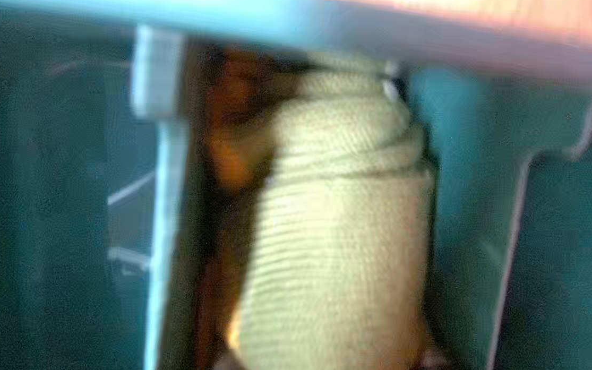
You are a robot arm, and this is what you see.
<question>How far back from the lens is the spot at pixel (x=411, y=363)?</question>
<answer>I'd estimate 7 cm.</answer>
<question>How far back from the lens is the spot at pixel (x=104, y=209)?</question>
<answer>I'd estimate 13 cm.</answer>
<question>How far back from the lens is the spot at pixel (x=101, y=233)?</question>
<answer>I'd estimate 13 cm.</answer>
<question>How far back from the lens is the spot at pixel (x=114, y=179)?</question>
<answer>I'd estimate 12 cm.</answer>
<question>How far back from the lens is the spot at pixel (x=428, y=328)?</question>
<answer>I'd estimate 8 cm.</answer>
